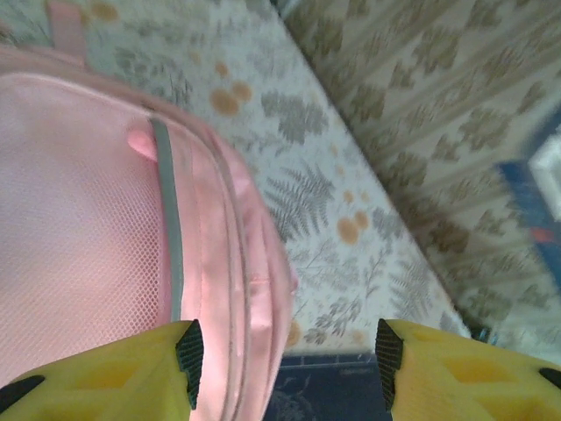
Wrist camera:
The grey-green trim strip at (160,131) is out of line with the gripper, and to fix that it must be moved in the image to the right.
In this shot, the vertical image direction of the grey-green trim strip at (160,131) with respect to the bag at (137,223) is up.
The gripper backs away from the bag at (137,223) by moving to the right.
